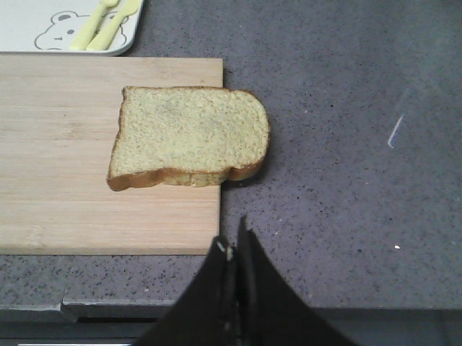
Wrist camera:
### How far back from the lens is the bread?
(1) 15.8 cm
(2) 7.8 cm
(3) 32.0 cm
(3)

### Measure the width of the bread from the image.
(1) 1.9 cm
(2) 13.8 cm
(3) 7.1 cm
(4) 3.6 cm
(2)

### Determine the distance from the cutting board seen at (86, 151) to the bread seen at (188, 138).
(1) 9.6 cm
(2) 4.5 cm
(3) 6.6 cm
(1)

